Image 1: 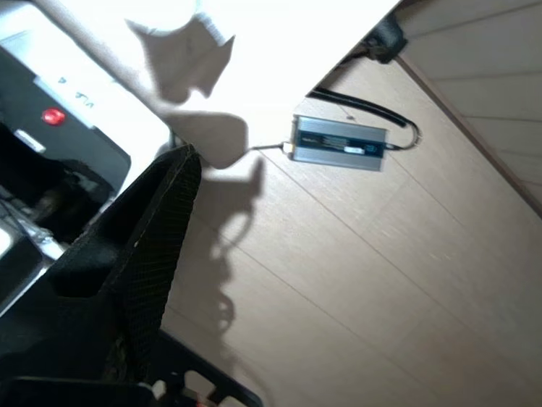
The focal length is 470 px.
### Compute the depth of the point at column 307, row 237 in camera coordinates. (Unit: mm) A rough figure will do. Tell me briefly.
That's 1137 mm.

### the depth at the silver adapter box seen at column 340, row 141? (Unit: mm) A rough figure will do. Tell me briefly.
It's 1103 mm away.

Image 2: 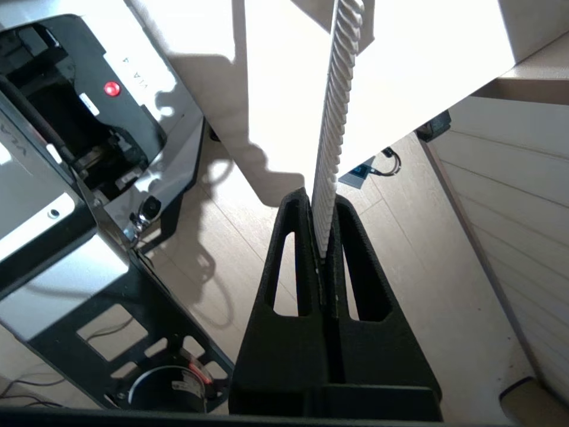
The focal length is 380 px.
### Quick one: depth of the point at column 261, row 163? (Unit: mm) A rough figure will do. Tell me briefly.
Roughly 246 mm.

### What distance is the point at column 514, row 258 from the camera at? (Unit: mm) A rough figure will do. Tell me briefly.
Estimated at 1024 mm.

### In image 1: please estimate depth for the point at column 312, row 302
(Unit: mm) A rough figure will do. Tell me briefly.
1170 mm from the camera.

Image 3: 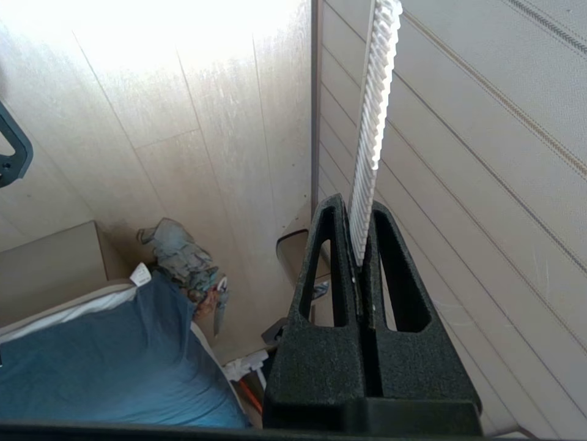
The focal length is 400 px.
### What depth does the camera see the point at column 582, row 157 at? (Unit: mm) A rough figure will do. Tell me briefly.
Roughly 485 mm.

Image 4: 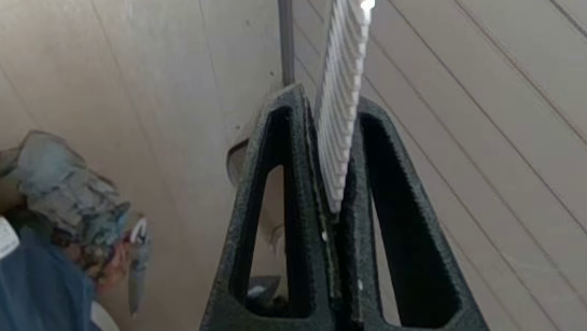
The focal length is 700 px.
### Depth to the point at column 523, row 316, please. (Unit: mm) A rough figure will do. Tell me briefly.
Roughly 1100 mm from the viewpoint.

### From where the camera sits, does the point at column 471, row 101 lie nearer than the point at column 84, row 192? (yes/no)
yes

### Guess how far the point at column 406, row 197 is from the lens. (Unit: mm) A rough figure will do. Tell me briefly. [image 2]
Roughly 1144 mm from the viewpoint.

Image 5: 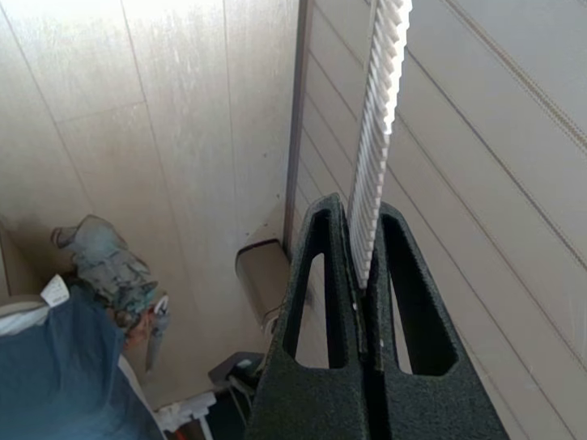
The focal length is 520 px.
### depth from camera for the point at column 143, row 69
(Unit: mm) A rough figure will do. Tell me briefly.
Its depth is about 1106 mm.

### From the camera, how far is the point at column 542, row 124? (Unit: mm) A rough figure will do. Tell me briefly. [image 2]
Maybe 612 mm.

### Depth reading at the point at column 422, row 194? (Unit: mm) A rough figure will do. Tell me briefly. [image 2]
That's 1147 mm.

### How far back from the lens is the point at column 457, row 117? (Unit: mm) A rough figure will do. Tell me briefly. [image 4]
Roughly 993 mm.

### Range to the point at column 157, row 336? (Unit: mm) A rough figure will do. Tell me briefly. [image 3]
1012 mm or so.

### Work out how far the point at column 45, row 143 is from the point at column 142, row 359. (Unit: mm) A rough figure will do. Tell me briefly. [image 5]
Close to 1080 mm.

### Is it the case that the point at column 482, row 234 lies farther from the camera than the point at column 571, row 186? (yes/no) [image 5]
yes

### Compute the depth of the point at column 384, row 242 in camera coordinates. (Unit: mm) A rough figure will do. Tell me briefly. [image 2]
1177 mm from the camera.

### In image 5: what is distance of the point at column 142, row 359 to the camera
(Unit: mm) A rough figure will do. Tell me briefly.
It's 1972 mm away.

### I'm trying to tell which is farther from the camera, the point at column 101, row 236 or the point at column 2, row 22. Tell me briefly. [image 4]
The point at column 101, row 236, I'd say.

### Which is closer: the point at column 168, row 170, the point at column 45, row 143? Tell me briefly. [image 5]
The nearer one is the point at column 45, row 143.

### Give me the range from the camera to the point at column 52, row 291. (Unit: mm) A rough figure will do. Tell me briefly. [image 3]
The depth is 1121 mm.

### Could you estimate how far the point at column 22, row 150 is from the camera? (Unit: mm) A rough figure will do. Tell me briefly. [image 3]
Close to 381 mm.

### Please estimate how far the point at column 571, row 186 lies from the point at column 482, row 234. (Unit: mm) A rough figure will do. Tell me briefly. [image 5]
204 mm or so.

